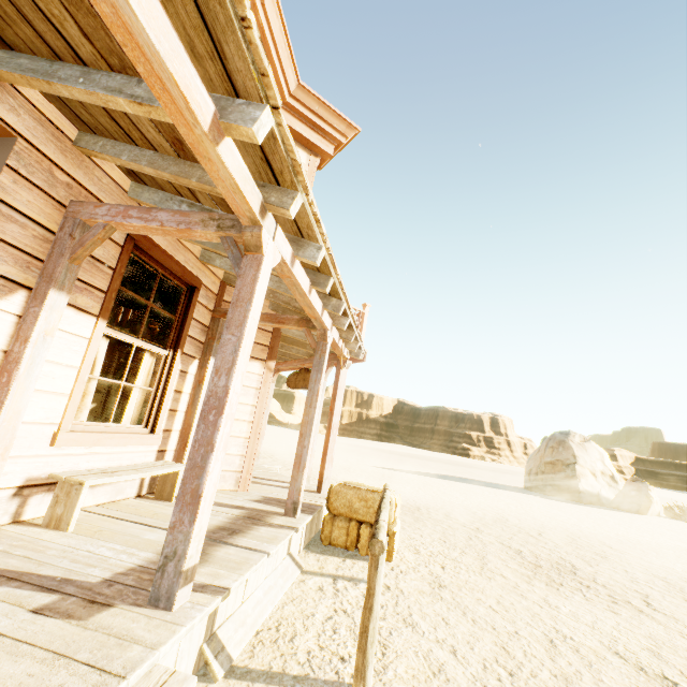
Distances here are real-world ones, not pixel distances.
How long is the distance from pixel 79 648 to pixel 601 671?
3.91 m

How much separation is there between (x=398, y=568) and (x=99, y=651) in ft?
12.4

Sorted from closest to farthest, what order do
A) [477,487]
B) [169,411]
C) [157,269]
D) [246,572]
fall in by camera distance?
1. [246,572]
2. [157,269]
3. [169,411]
4. [477,487]

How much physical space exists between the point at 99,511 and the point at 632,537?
13281 millimetres

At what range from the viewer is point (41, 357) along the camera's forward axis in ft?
9.34

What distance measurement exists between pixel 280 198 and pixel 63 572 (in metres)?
2.96

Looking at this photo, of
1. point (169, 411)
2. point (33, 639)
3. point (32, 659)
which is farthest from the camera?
point (169, 411)

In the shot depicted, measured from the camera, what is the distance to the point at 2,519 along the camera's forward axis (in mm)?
2854

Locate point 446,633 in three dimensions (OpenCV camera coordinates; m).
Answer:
(0.93, 2.64, 3.12)

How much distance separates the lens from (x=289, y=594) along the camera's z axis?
3.39 meters

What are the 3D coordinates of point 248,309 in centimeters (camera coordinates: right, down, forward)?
(-70, -25, 254)

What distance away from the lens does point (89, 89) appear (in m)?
2.13

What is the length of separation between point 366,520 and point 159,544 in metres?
2.86

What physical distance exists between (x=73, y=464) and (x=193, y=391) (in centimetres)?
190

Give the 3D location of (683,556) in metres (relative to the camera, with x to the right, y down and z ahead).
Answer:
(8.27, 5.19, 8.36)

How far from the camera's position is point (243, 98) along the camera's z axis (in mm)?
1904

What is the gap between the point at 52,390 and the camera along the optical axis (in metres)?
3.14

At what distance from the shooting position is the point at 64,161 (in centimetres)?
303

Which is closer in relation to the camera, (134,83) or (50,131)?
(134,83)

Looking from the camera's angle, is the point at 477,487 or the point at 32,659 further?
the point at 477,487

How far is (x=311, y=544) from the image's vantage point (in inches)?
194

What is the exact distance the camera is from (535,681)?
264cm

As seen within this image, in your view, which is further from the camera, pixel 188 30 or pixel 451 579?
pixel 451 579
